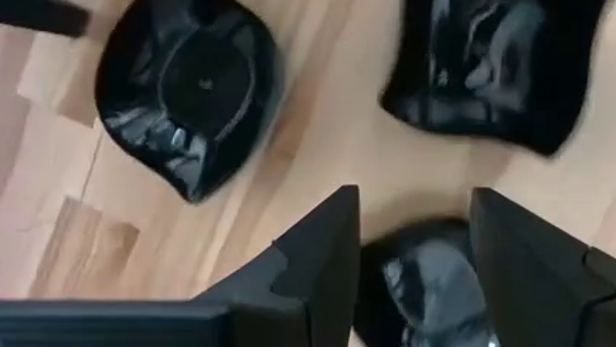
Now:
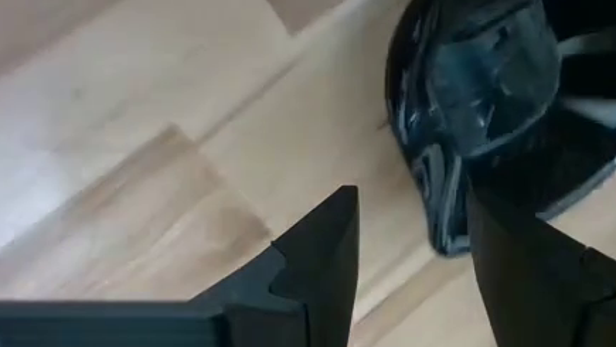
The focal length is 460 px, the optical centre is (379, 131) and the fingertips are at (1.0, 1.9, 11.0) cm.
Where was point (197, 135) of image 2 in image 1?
[79, 195]
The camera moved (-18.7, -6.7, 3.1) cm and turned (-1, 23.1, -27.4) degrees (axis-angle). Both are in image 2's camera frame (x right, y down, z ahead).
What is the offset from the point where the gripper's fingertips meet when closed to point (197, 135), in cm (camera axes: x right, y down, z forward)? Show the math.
Match in image 1: (79, 195)
Lens distortion: small
Corrected for the turn = (79, 195) rotated by (1, -23.1, 27.4) degrees = (-292, -61)
Shift in x = -292 - 197 = -489 px
Pixels from centre = -292 - 379 = -671 px
Depth = (focal length × move right - pixels from centre × move ahead) / shift = (460 × (-18.7) - (-671) × 3.1) / (-489) = (-8602 - (-2080.1)) / (-489) = -6521.9 / (-489) = 13.3 cm
Right of the camera = (x - centre x) × depth / focal length = (197 - 379) × 13.3 / 460 = -5.3 cm
Down from the camera = (y - centre y) × depth / focal length = (135 - 131) × 13.3 / 460 = 0.1 cm
Offset = (right, down, depth) - fingertips = (-5.3, 0.1, 13.3) - (1.0, 1.9, 11.0) = (-6.3, -1.8, 2.3) cm
If I closed now, would that point be between the fingertips? no
